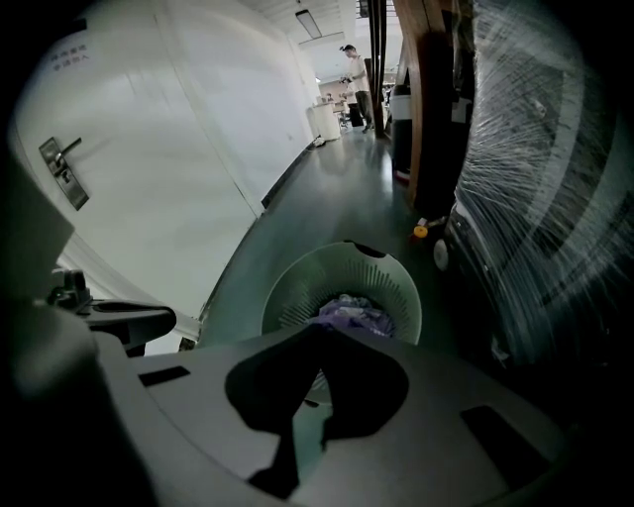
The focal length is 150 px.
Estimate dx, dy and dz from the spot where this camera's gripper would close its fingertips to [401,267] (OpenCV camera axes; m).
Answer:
(0.180, -0.019, 0.192)

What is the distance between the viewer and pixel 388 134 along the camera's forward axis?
1749mm

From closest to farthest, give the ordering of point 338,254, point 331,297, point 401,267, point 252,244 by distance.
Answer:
point 401,267 → point 338,254 → point 331,297 → point 252,244

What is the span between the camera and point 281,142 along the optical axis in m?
1.514

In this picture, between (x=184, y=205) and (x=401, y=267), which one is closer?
(x=401, y=267)

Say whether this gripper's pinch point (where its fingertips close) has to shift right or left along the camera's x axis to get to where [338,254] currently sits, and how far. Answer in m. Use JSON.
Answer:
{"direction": "right", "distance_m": 0.055}

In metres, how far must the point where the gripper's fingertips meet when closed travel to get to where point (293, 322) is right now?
0.359

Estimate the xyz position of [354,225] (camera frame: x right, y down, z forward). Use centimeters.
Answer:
(19.4, -15.8, 85.9)

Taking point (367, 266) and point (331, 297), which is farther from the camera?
point (331, 297)

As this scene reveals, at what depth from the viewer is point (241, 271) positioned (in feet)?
2.782

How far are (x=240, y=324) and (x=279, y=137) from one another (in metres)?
1.889

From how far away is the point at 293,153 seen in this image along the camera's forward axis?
1.808 metres

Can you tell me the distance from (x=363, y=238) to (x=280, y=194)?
100.6 cm

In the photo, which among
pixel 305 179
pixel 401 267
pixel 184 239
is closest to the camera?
pixel 401 267

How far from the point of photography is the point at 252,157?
1091 millimetres

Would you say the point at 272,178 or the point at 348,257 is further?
the point at 272,178

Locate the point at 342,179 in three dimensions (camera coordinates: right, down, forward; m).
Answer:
(0.194, -0.664, 1.286)

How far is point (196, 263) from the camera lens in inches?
27.70

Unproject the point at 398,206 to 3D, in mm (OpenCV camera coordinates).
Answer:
(491, -290, 867)

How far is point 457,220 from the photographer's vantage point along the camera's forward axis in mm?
376

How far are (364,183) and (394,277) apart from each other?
40.83 inches

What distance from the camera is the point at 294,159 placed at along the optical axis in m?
1.847

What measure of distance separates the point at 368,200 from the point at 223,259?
105.5 cm

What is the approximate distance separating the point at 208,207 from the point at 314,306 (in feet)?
2.775

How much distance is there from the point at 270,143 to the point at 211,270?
1365 mm

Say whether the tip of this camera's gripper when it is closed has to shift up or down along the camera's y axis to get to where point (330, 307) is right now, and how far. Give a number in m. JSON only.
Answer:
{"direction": "down", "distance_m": 0.127}

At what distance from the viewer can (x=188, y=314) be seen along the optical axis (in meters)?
0.630
